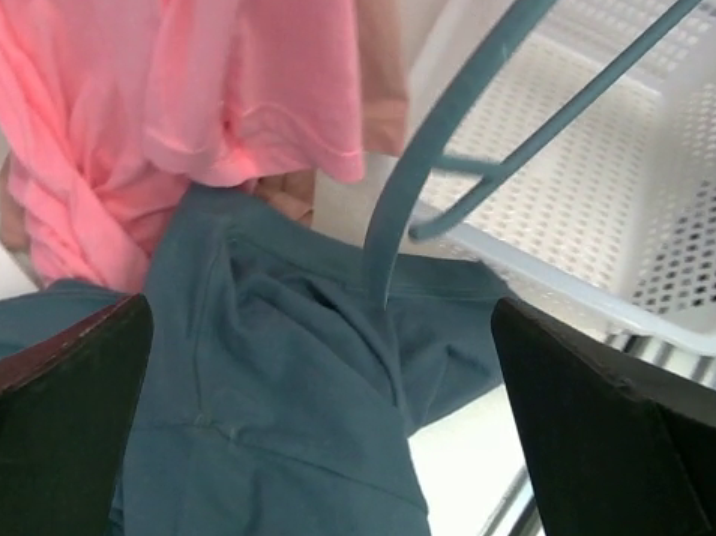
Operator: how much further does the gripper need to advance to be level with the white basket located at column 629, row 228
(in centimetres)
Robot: The white basket located at column 629, row 228 lies ahead of the gripper tips, along the gripper axis, by 25.3cm.
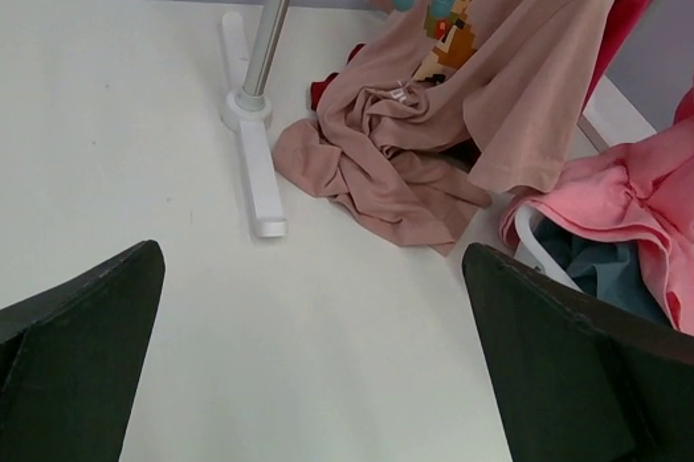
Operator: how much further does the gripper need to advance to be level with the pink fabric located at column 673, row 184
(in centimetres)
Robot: The pink fabric located at column 673, row 184 lies ahead of the gripper tips, along the gripper axis, by 21.7cm.
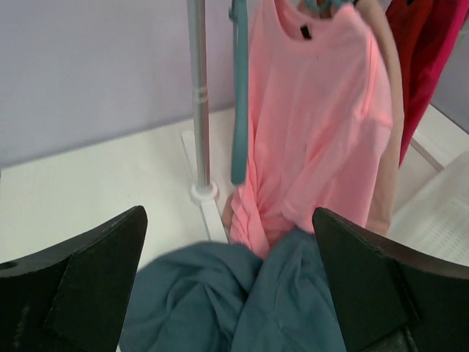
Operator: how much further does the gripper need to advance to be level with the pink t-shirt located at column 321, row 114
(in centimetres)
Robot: The pink t-shirt located at column 321, row 114 lies ahead of the gripper tips, along the gripper axis, by 20.5cm.
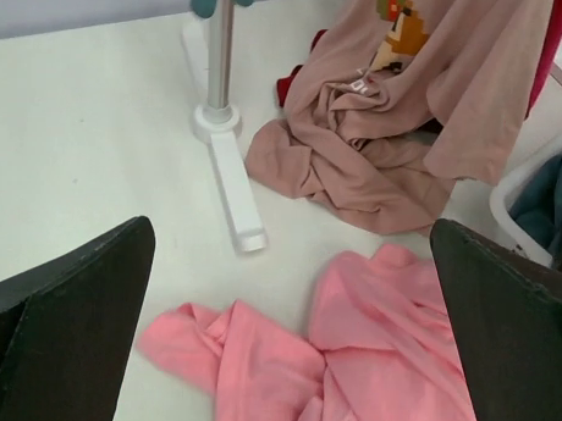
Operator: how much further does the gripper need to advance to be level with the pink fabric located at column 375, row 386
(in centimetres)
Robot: The pink fabric located at column 375, row 386 lies ahead of the gripper tips, along the gripper axis, by 2.8cm.
